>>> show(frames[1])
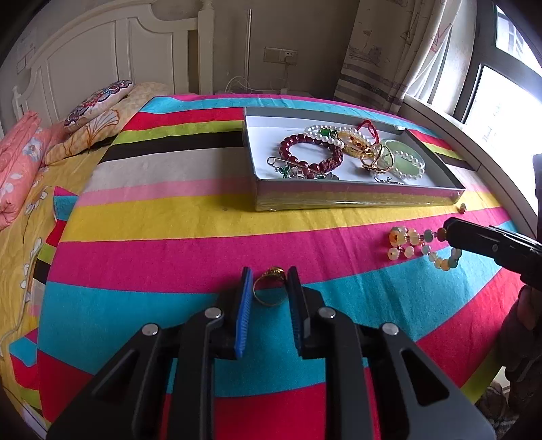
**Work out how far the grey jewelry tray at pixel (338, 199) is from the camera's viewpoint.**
Depth: 16.8 cm.

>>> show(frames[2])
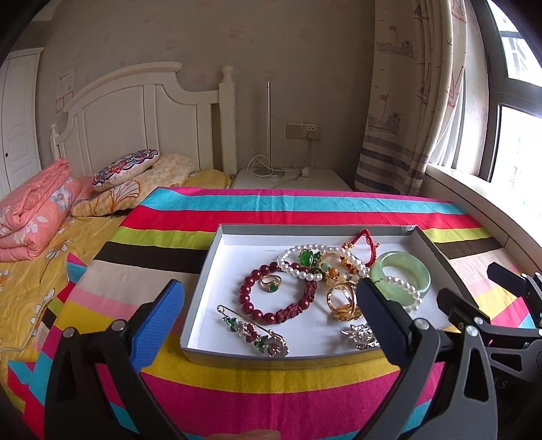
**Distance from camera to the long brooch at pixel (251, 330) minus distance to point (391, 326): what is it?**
8.7 cm more distance.

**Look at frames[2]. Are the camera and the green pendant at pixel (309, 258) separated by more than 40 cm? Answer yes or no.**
no

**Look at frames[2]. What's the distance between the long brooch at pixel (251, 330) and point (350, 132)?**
Estimated: 110.9 cm.

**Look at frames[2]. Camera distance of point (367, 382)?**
About 11.7 cm.

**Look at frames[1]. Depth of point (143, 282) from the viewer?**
About 11.9 cm.

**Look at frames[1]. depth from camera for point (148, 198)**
Close to 16.9 cm.

